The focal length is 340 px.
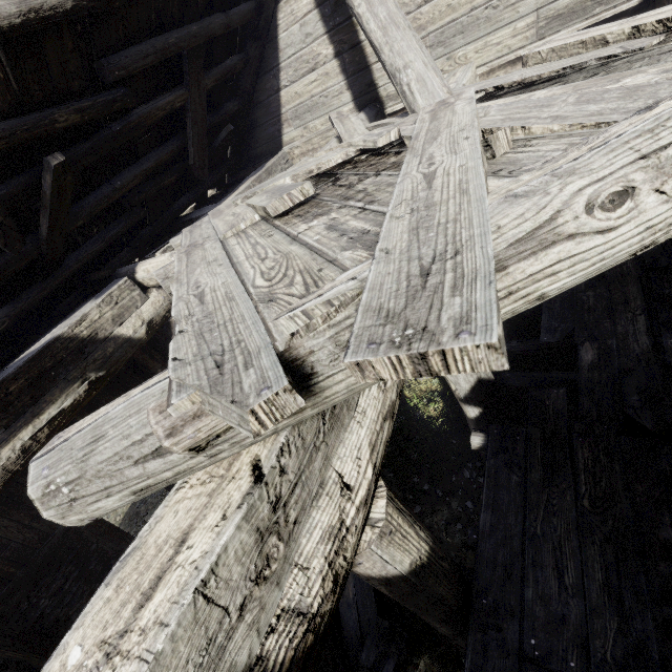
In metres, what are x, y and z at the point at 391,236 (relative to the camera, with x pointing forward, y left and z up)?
(1.21, -0.20, 0.36)

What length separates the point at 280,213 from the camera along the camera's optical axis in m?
2.66

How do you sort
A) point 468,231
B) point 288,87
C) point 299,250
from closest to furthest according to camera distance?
1. point 468,231
2. point 299,250
3. point 288,87

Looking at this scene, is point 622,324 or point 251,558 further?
point 622,324

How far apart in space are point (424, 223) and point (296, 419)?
0.85m

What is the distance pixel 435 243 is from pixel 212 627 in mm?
1420

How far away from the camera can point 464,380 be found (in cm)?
416

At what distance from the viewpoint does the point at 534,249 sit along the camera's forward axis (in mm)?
1046

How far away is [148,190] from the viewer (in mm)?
5629

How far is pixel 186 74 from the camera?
509cm

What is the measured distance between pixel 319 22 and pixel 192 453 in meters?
7.35

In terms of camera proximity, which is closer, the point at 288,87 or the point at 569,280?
the point at 569,280

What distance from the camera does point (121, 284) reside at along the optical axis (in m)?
4.63

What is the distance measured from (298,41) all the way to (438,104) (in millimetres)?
5328

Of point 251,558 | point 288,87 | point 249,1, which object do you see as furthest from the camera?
point 288,87

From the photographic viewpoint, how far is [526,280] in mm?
1064

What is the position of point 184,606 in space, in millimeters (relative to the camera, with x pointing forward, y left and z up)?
(1012, 457, -814)

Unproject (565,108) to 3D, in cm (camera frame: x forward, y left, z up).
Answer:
(165, -113, 112)

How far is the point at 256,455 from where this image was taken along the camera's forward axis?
1337 millimetres

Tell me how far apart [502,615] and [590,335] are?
3537 mm

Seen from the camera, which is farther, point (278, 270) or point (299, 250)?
point (299, 250)

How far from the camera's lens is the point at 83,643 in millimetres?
1040

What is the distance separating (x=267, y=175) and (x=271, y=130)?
51.9 inches
